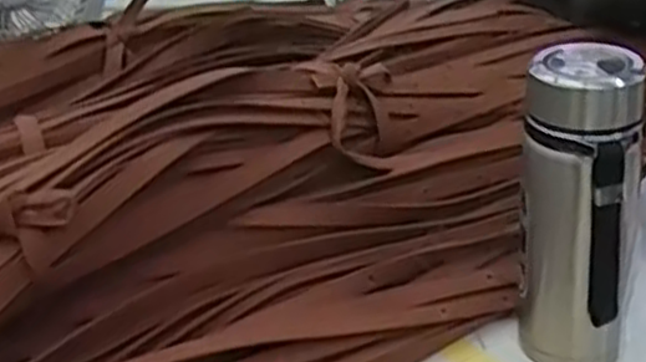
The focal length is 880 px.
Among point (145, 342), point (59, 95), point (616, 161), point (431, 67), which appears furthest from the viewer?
point (59, 95)

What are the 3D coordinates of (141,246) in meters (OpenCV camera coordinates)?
(-0.116, 0.042, 0.566)

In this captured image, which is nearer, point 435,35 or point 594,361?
point 594,361

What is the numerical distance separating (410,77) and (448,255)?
17.4 cm

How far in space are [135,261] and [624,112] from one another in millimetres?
311

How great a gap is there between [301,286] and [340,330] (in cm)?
4.2

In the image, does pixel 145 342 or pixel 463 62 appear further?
pixel 463 62

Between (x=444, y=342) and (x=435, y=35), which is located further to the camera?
(x=435, y=35)

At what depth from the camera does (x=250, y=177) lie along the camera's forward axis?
2.022 ft

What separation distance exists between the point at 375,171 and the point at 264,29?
0.225 metres

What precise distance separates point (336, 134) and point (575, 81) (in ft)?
0.680

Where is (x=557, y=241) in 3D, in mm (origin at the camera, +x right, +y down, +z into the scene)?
(144, 38, 539)

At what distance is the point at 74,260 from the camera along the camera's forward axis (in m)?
0.543

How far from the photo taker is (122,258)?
0.559m

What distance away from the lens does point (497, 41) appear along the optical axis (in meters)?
0.796

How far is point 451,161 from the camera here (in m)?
0.684

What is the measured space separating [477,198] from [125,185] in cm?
26.4

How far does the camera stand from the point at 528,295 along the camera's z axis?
0.567 metres

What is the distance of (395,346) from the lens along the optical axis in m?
0.576

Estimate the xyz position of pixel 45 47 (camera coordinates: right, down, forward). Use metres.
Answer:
(-0.264, -0.127, 0.843)

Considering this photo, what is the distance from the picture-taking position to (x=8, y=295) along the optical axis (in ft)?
1.704

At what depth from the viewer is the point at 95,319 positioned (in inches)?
21.46

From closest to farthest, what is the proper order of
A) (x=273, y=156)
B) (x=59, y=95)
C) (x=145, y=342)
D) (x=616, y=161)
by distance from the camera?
(x=616, y=161), (x=145, y=342), (x=273, y=156), (x=59, y=95)
